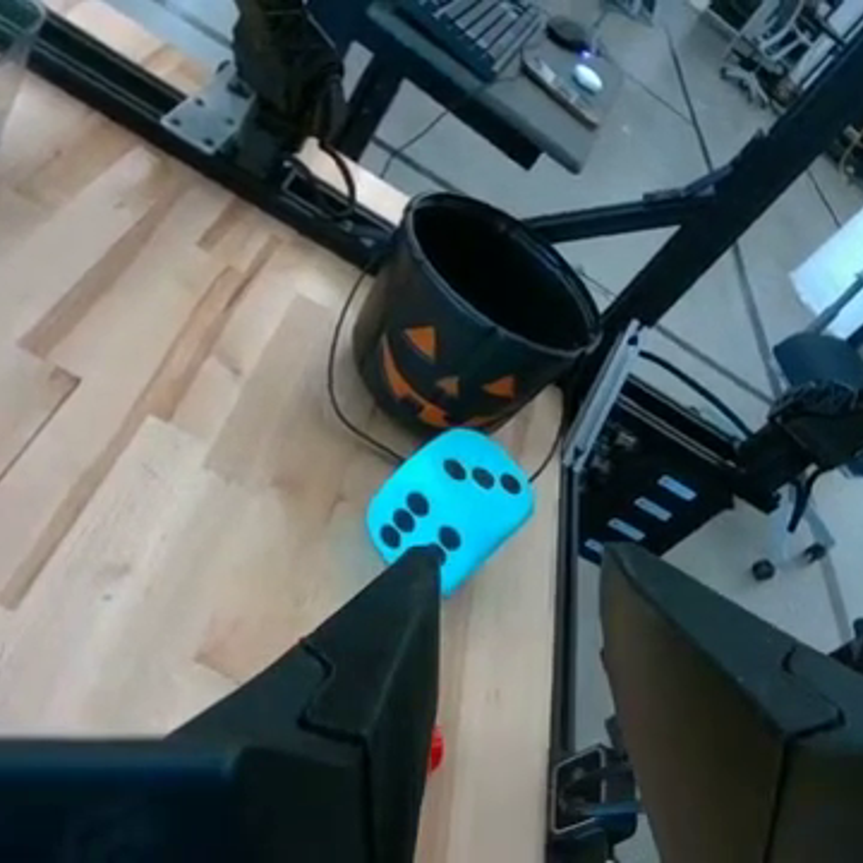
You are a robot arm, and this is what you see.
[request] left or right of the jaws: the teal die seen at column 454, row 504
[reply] left
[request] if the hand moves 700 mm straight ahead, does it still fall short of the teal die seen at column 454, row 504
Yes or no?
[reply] no
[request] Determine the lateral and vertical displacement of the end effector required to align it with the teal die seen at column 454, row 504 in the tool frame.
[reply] 13 mm left, 147 mm down
